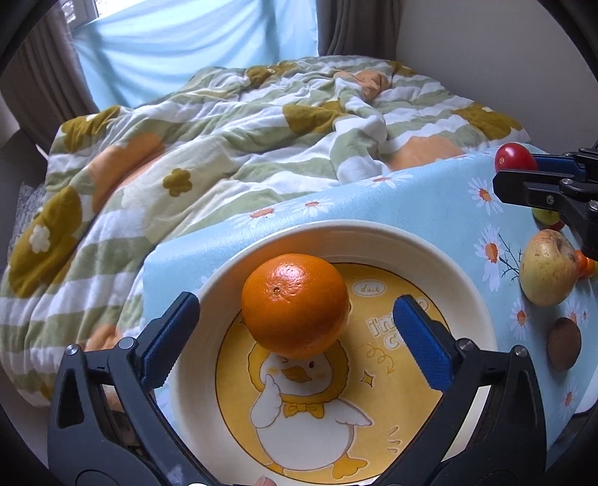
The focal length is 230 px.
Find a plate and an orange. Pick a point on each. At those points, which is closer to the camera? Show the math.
Plate: pixel (373, 239), depth ~ 14.8 cm
Orange: pixel (294, 304), depth ~ 10.9 cm
Depths: 10.9 < 14.8
Closer: orange
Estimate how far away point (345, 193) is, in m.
0.222
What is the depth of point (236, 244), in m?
0.195
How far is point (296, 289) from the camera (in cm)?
11.2
